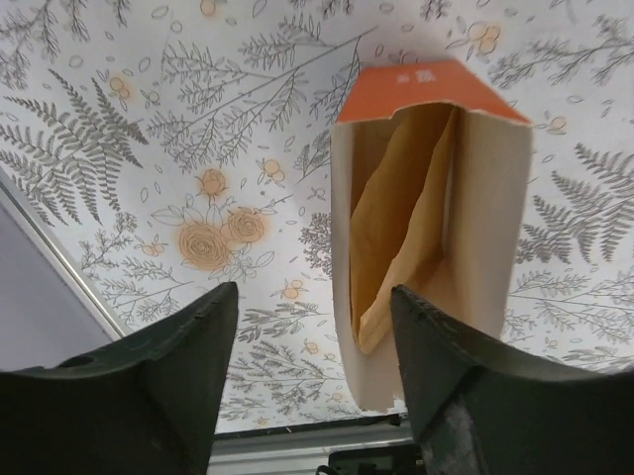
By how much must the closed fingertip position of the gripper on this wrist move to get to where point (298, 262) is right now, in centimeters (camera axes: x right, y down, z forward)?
(-1.3, -0.3, 14.7)

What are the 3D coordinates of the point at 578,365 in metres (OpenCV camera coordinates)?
(0.214, 0.103, 0.315)

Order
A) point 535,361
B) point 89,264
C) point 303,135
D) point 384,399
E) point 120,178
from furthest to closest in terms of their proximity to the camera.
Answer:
point 89,264, point 120,178, point 303,135, point 384,399, point 535,361

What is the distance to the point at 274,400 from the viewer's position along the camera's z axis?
387mm

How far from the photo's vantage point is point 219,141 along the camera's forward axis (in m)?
0.253

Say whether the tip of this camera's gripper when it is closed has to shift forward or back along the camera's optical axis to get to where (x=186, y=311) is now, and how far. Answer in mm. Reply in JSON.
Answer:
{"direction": "back", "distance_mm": 41}

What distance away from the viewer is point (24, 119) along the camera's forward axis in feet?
0.861

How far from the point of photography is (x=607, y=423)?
4.4 centimetres

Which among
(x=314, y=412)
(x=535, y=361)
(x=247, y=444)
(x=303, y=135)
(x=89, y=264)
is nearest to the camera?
(x=535, y=361)

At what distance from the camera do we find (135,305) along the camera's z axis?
0.342 m

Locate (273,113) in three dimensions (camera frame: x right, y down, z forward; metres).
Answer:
(-0.028, -0.080, 0.240)

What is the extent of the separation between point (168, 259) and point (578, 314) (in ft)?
1.050

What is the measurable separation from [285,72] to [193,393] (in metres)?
0.190

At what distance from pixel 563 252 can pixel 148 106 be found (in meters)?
0.295

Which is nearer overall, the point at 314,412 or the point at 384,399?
the point at 384,399

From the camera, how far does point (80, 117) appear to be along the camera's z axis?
256mm

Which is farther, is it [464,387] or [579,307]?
[579,307]

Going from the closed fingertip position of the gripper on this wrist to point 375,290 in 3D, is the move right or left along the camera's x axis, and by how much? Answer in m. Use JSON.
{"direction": "right", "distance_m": 0.029}

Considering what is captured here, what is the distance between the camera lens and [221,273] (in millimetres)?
311

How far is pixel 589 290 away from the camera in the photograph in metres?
0.277

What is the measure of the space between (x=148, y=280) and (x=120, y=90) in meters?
0.154

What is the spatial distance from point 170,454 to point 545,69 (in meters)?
0.245

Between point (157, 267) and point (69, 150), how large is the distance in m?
0.106

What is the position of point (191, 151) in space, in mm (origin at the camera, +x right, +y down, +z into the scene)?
(-85, -60, 260)

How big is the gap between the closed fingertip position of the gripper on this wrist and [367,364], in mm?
62

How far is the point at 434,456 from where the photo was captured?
0.316 ft
